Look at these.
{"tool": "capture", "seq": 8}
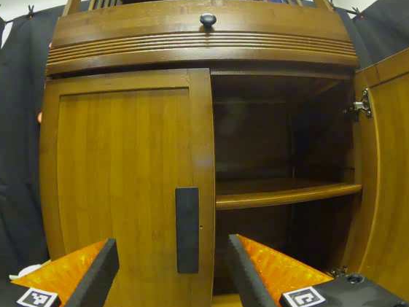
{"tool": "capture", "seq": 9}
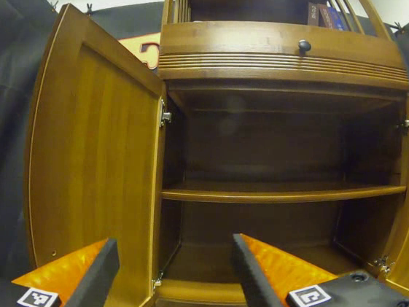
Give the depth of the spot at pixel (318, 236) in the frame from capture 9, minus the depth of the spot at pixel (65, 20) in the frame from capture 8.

41.6 cm

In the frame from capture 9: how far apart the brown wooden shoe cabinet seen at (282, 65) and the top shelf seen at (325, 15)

49.2 cm

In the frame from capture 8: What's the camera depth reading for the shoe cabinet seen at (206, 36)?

33.5 cm

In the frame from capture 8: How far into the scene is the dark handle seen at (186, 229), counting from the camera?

28.3 cm

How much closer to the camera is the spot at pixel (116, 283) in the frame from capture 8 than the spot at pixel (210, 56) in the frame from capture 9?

9.2 cm

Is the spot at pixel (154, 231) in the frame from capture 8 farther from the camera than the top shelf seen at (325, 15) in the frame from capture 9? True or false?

false

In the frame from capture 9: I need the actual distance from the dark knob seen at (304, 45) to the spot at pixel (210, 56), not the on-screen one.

19.2 cm

